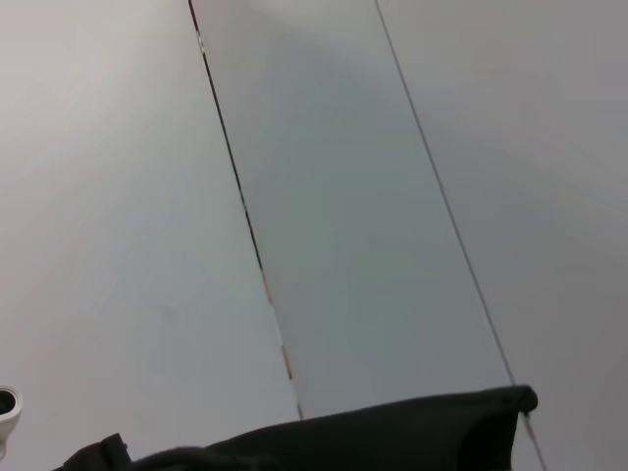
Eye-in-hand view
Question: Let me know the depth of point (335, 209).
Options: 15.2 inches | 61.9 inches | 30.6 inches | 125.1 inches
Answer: 30.6 inches

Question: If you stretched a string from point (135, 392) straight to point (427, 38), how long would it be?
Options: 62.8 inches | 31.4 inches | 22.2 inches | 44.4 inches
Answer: 22.2 inches

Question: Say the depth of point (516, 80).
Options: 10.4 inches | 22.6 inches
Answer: 22.6 inches

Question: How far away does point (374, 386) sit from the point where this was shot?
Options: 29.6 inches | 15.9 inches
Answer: 29.6 inches

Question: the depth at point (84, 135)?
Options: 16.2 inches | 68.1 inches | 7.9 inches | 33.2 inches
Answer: 33.2 inches

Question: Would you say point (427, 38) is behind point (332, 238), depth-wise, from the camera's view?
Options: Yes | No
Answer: No

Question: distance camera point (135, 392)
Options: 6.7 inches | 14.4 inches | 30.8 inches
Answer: 30.8 inches

